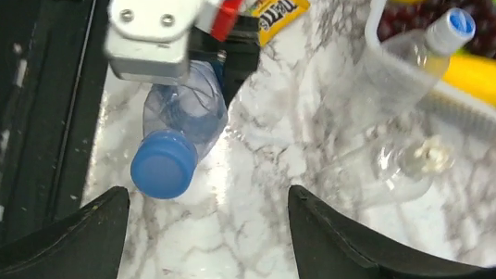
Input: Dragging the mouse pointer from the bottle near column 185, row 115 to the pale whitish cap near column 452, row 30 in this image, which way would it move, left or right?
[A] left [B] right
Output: [B]
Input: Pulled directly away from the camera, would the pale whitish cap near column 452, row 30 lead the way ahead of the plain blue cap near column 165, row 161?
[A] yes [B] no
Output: [A]
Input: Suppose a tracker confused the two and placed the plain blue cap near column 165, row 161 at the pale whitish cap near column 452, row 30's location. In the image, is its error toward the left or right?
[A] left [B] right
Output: [B]
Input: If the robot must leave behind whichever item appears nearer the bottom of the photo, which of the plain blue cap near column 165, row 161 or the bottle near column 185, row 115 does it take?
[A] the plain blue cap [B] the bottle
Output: [B]
